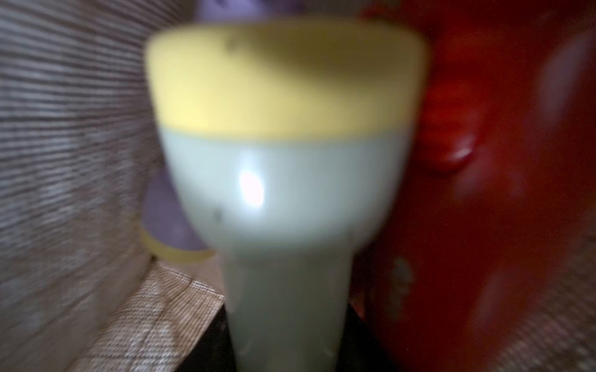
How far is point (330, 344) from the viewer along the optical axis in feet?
0.223

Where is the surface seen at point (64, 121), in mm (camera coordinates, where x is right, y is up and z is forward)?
(-62, 16, 58)

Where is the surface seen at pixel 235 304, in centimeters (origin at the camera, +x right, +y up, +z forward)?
(-1.7, -3.6, 6.6)

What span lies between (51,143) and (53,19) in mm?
29

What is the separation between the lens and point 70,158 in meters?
0.062

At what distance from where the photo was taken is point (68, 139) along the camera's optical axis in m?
0.060

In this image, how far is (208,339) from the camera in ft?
0.220

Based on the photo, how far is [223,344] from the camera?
0.219ft

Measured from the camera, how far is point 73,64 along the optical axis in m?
0.055

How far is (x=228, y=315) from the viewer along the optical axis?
69mm

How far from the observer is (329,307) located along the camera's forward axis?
0.065 m

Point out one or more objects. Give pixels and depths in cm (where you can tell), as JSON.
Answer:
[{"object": "pale green flashlight", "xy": [283, 192]}, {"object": "red flashlight", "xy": [500, 161]}, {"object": "woven tote bag", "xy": [64, 161], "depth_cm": 6.1}, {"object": "lilac flashlight", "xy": [168, 222]}]
